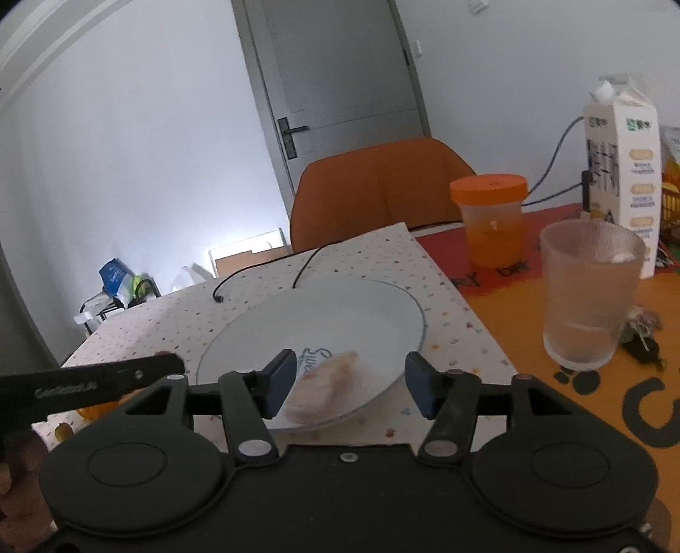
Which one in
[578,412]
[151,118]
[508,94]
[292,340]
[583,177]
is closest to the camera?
[578,412]

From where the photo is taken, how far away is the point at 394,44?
4.567 feet

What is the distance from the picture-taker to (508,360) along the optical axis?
0.228m

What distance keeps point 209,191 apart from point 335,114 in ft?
2.734

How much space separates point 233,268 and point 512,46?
1.725m

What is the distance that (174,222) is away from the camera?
1.693m

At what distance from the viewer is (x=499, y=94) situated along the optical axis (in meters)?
0.855

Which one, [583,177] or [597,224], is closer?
[597,224]

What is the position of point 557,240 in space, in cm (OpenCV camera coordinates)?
(16.7, -3.3, 21.4)

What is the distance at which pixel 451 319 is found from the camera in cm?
29.7

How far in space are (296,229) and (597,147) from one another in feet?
2.007

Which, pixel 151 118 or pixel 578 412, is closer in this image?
pixel 578 412

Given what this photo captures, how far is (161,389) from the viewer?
77 millimetres

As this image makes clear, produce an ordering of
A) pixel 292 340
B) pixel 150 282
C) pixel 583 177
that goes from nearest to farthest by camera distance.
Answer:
1. pixel 292 340
2. pixel 583 177
3. pixel 150 282

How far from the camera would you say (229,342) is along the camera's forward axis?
0.306 m

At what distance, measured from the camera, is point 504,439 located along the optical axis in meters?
0.055

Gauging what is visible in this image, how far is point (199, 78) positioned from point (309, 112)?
69.5 centimetres

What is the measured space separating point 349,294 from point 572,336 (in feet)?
0.743

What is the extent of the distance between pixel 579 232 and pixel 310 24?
70.78 inches

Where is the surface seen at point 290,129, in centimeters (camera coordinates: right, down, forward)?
(-32.3, -81.8, 154.8)

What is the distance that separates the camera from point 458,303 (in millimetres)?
317

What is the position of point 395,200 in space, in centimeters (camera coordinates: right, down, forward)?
(11.4, -20.1, 76.4)
